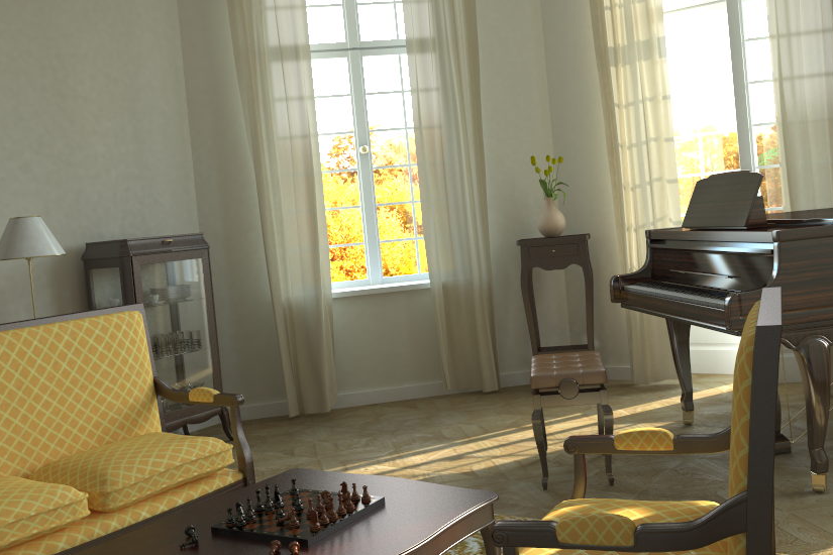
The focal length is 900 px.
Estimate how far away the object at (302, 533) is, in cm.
264.7
